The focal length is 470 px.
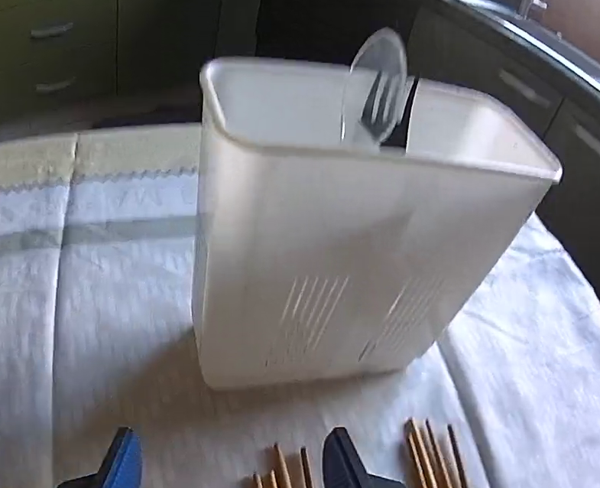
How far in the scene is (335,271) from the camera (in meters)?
0.186

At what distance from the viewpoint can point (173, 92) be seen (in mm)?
1822

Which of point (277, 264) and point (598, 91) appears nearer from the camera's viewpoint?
point (277, 264)

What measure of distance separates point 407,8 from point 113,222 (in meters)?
0.965

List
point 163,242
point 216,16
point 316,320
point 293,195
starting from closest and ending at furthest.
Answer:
point 293,195 < point 316,320 < point 163,242 < point 216,16

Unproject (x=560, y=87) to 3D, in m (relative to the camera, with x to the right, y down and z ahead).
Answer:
(0.503, -0.315, 0.770)

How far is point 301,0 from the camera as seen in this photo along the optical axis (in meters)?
1.275

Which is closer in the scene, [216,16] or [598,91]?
[598,91]

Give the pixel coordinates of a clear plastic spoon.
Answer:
(377, 81)

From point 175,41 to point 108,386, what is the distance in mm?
1705

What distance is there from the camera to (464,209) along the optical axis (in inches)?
6.88

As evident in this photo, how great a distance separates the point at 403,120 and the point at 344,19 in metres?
1.115

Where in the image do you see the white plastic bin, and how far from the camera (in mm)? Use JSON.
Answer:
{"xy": [335, 253], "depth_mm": 177}

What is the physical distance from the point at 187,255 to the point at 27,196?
14.1cm

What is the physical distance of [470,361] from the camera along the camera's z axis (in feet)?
0.983

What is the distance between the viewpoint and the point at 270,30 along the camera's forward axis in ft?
4.769

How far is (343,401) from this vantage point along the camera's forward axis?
0.258 metres

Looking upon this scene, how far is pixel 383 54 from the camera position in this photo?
0.598ft

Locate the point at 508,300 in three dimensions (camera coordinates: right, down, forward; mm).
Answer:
(172, 39, 358)
